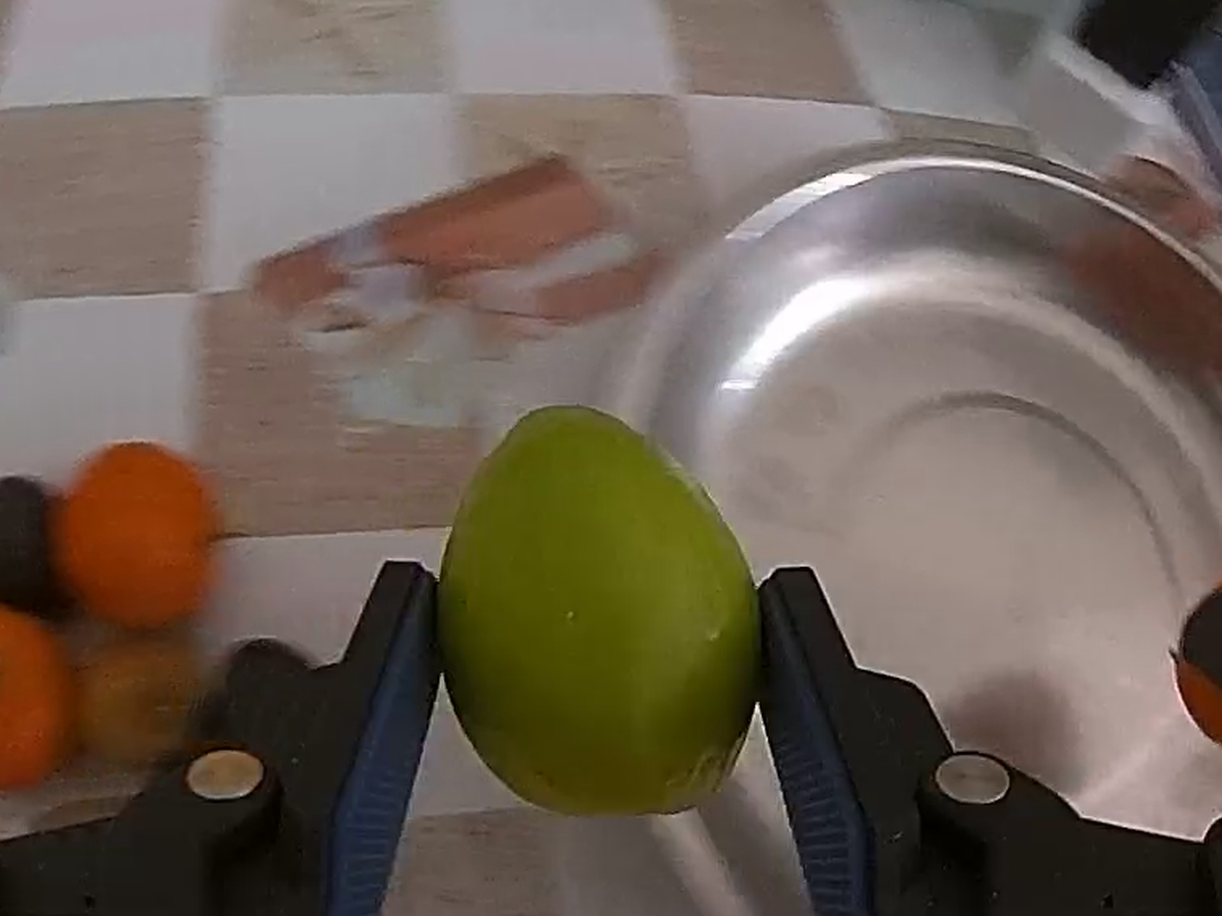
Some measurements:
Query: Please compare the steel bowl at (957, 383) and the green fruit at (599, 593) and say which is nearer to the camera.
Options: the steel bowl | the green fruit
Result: the green fruit
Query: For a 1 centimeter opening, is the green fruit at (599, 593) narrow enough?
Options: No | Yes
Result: No
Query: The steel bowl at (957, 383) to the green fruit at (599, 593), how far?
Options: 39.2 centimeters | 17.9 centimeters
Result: 17.9 centimeters
